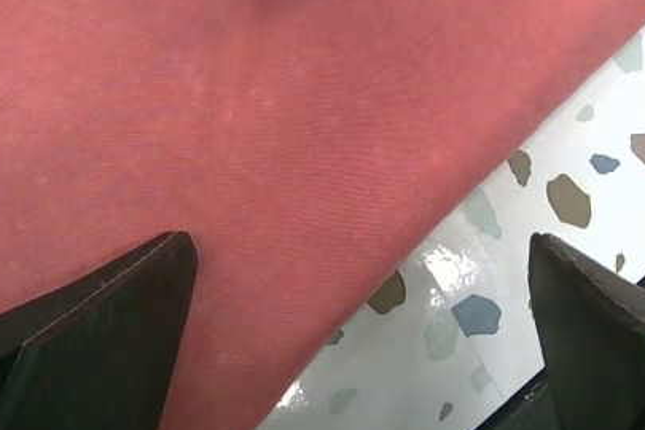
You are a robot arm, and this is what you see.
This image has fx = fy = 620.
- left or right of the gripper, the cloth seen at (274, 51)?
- Left.
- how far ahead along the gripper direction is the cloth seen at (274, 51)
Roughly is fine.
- About 4 cm.
